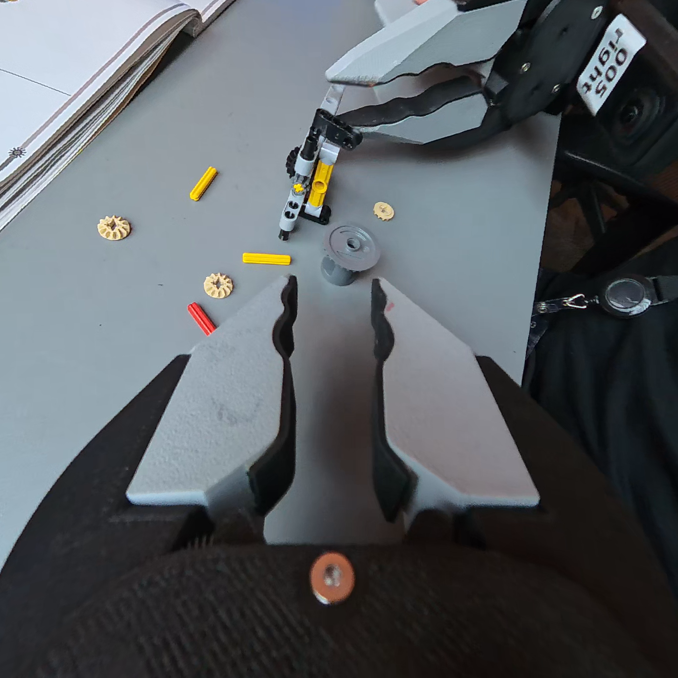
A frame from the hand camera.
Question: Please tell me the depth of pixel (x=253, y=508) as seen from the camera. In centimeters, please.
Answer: 7.4 cm

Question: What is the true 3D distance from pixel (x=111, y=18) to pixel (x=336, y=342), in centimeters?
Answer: 22.2 cm

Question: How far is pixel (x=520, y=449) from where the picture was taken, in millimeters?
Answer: 73 mm

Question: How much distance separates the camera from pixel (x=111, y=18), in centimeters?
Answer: 19.9 cm

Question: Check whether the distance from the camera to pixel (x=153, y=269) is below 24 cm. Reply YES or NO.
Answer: YES

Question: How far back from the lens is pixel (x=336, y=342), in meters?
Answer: 0.182 m

